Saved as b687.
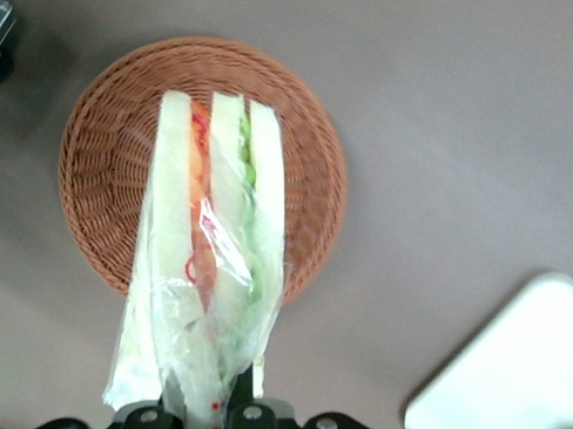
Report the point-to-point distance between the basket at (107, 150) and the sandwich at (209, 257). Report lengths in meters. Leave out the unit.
0.398

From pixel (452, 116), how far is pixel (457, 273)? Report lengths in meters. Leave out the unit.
0.178

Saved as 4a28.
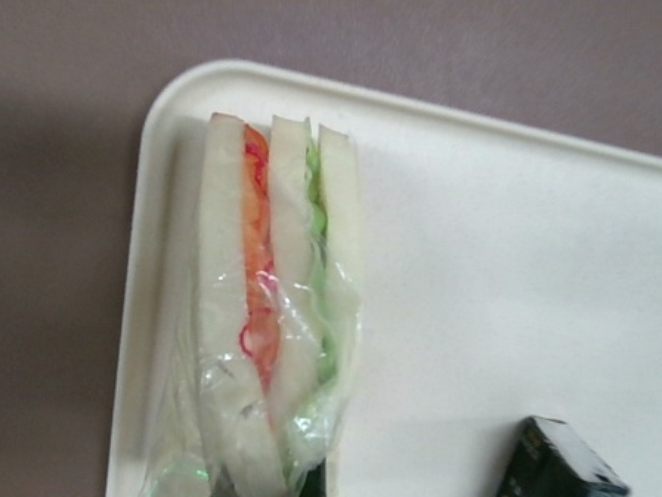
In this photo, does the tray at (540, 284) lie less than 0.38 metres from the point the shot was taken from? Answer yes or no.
yes

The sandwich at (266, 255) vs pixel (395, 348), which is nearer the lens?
sandwich at (266, 255)

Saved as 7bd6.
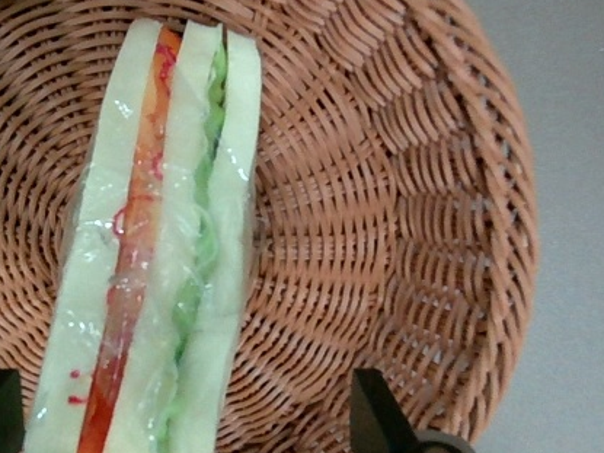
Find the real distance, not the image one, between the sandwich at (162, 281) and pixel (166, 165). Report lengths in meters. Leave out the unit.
0.035

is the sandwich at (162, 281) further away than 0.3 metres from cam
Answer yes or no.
no

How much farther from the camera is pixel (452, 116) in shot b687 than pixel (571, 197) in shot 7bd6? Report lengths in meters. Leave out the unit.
0.225

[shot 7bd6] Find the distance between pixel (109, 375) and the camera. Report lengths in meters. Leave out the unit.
0.149

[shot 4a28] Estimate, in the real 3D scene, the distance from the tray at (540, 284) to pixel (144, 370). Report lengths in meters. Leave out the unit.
0.177

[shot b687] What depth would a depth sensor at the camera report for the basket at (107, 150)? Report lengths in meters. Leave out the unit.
0.488

